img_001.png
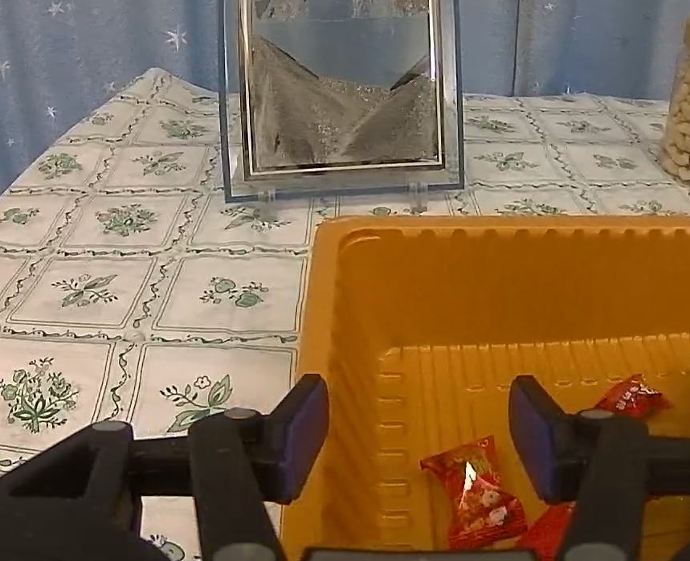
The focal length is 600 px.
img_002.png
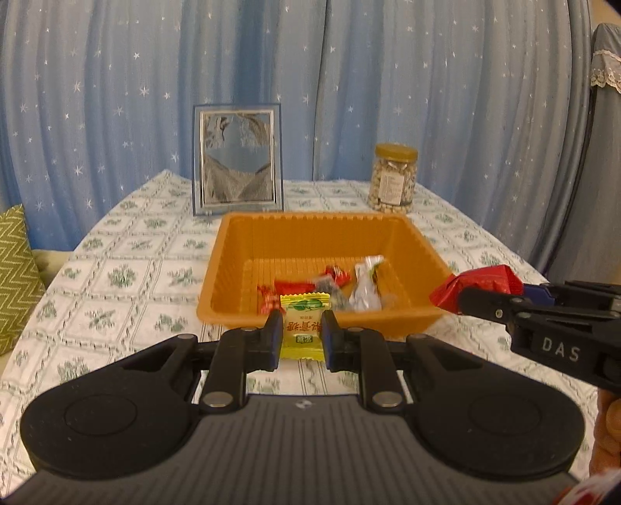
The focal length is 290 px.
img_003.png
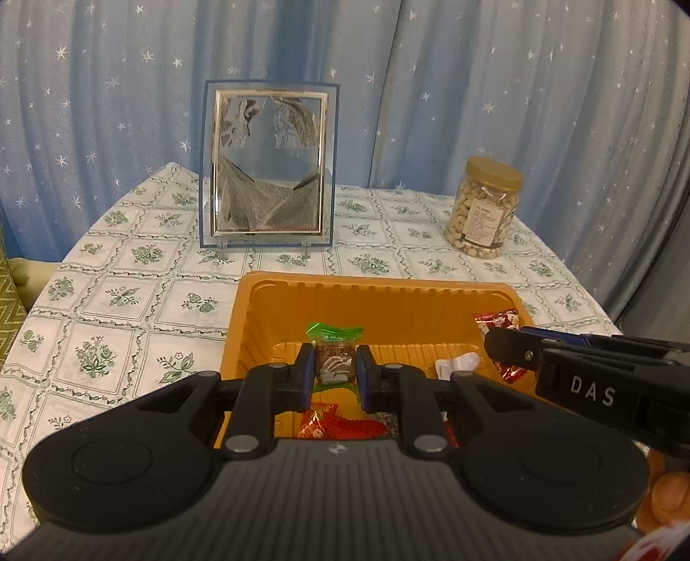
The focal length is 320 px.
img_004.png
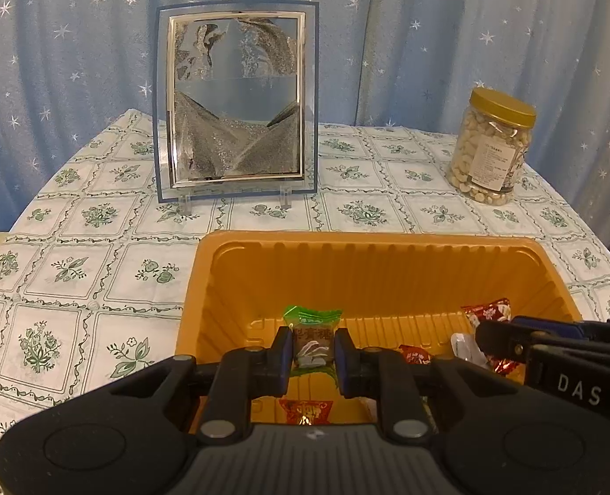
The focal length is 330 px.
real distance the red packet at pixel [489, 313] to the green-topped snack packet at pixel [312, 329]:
11 cm
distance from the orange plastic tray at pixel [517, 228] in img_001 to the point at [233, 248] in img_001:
19 cm
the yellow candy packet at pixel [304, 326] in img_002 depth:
15 cm
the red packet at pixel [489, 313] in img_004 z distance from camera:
17 cm
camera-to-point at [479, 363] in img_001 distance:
30 cm
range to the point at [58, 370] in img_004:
19 cm
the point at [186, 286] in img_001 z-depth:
36 cm
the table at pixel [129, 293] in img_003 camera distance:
32 cm
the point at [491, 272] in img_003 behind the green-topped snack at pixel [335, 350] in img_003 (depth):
30 cm
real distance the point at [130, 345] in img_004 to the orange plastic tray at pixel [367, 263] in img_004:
19 cm
